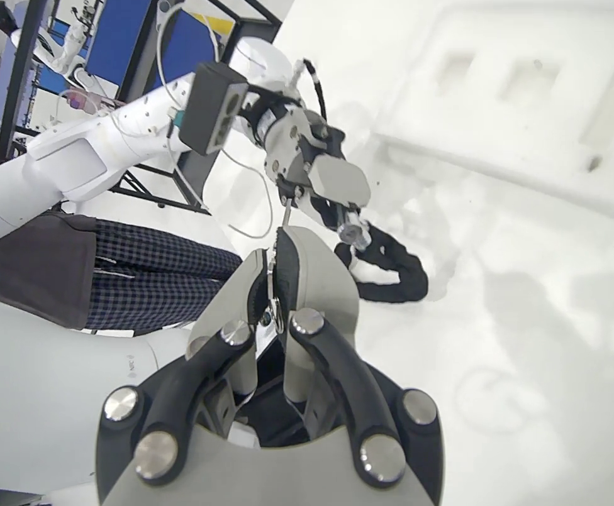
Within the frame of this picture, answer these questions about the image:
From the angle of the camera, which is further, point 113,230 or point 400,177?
point 113,230

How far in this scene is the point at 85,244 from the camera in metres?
0.797

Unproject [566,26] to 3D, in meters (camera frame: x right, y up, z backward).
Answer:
(0.279, 0.242, -0.308)

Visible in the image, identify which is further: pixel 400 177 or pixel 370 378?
pixel 400 177

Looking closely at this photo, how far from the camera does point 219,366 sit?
7.8cm

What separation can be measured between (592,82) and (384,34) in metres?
0.324

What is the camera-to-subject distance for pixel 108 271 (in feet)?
2.816

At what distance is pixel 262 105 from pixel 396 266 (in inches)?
9.42

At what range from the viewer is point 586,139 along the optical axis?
29.4 centimetres

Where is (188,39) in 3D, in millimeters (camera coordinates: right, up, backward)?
(-696, 1250, -1631)

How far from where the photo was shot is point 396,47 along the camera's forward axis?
47.9 centimetres

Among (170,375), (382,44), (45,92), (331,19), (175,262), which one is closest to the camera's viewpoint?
(170,375)

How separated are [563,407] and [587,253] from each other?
6.19 inches

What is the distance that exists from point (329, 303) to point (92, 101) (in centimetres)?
123.2

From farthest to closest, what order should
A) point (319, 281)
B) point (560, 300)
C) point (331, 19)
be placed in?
point (331, 19) > point (560, 300) > point (319, 281)

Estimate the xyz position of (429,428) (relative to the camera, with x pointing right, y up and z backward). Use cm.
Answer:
(2.7, -3.9, -6.8)

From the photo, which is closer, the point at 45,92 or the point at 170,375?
the point at 170,375

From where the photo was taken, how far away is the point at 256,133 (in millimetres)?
328

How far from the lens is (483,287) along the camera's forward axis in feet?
1.204

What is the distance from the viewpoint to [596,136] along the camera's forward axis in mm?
288

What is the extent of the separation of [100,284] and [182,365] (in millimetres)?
929

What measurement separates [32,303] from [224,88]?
0.806 meters

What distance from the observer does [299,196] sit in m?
0.290
